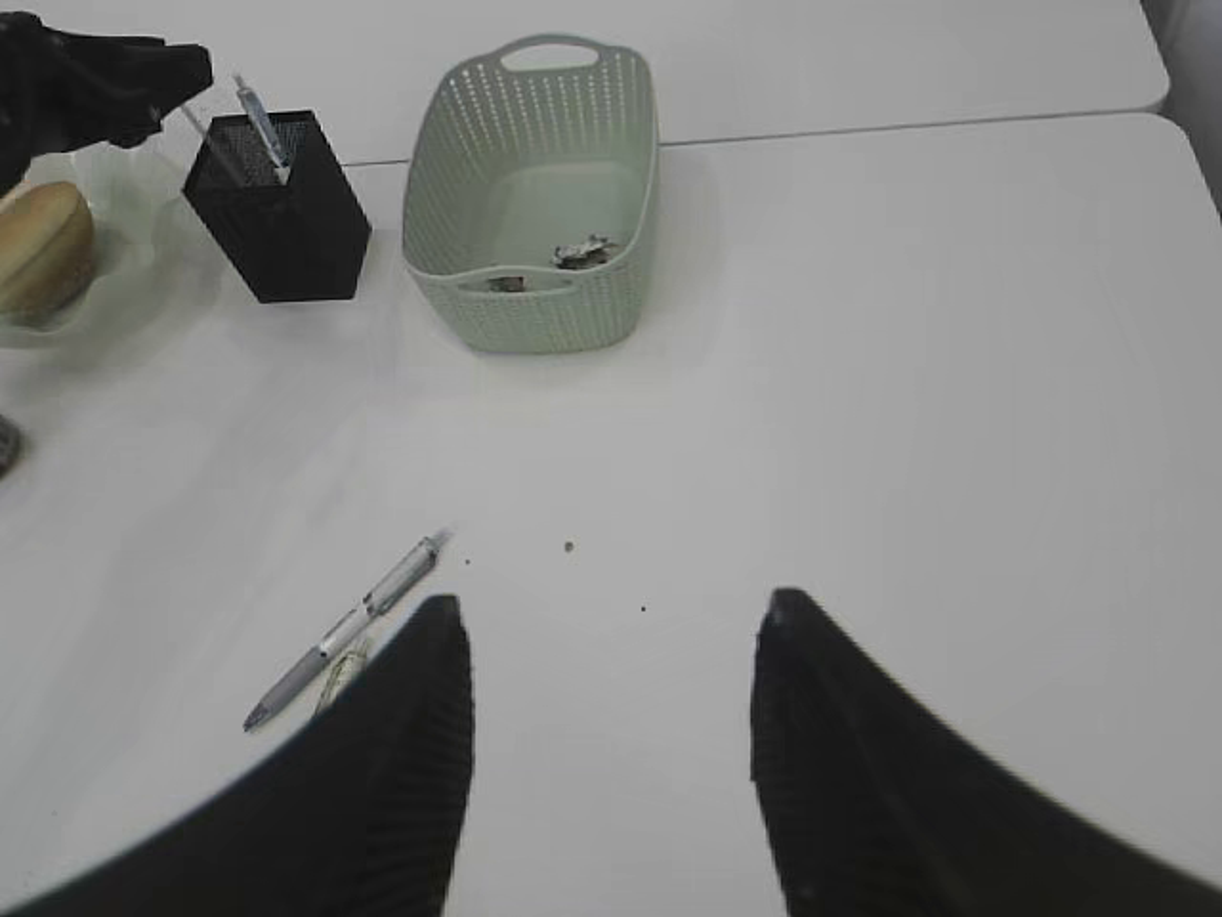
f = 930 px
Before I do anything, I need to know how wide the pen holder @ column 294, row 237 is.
Approximately 0.096 metres.
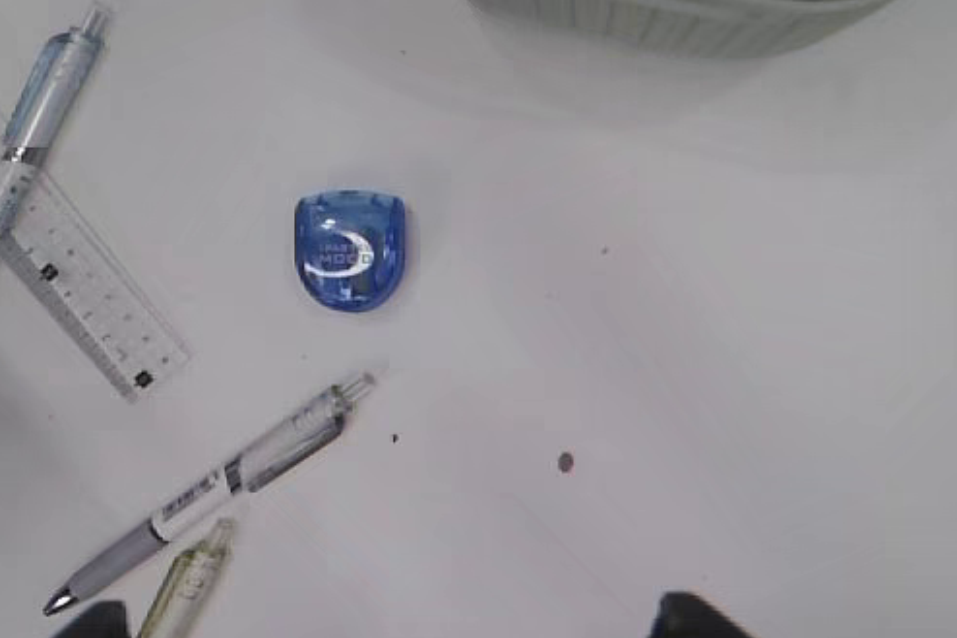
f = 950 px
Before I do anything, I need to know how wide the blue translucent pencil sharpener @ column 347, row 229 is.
Approximately 0.036 metres.
